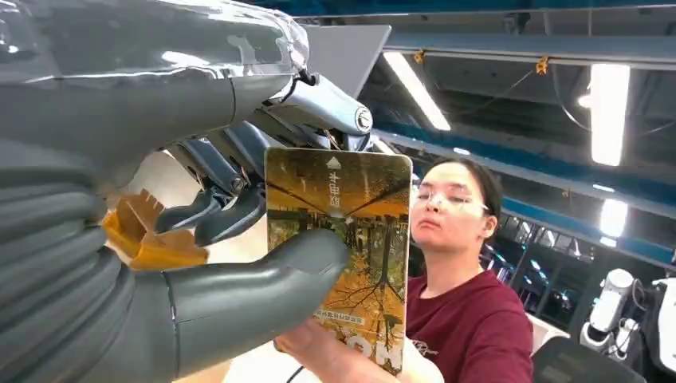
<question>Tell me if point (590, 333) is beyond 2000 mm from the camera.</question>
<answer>Nope.</answer>
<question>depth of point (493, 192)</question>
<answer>692 mm.</answer>
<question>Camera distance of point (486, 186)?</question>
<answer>692 mm.</answer>
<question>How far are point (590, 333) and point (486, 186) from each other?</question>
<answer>1334 mm.</answer>
